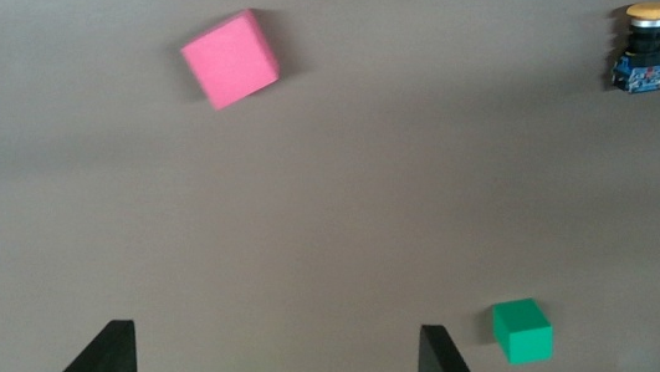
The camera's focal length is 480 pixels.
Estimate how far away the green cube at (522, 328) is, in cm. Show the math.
True size ≈ 7.0 cm
Endpoints: (518, 300), (527, 361)
Apparent size = √((527 - 518)² + (361 - 300)²) = 62 px
Distance from the camera = focal length · true size / apparent size = 480 · 7.0 / 62 = 54.2 cm
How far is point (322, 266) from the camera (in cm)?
55.6
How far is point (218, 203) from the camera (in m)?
0.52
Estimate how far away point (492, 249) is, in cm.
55.5
